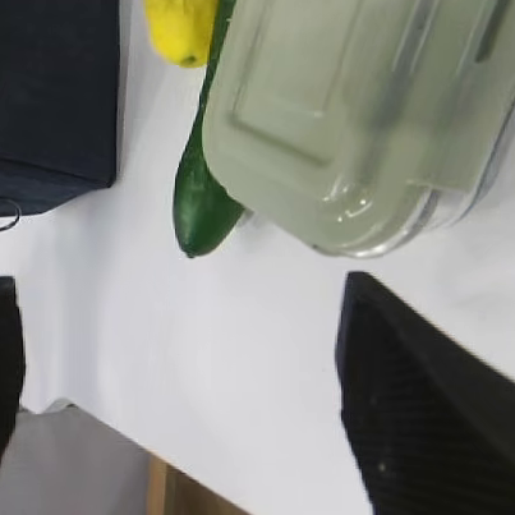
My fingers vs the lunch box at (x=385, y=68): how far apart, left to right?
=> 5.7 centimeters to the right to line up with the lunch box at (x=385, y=68).
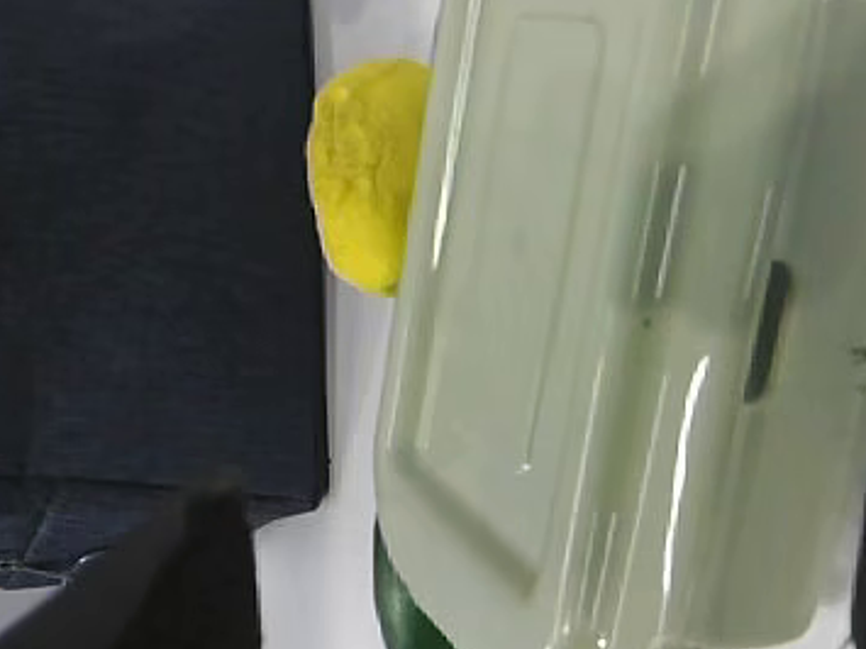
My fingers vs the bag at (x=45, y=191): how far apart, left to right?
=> 15.0 centimeters to the left to line up with the bag at (x=45, y=191).
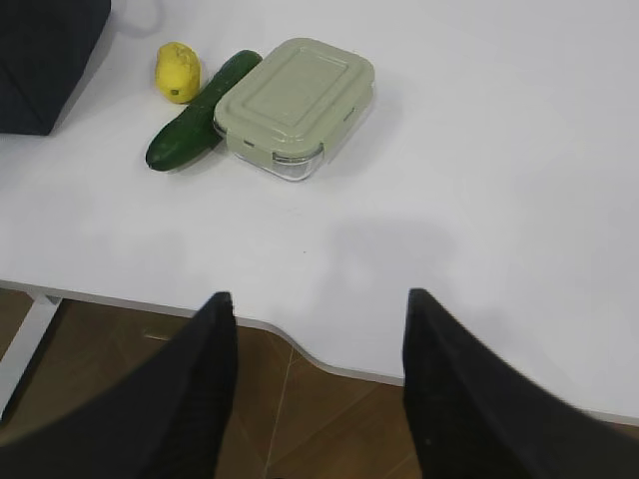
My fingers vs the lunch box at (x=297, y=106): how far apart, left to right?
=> 1.1 centimeters to the left to line up with the lunch box at (x=297, y=106).
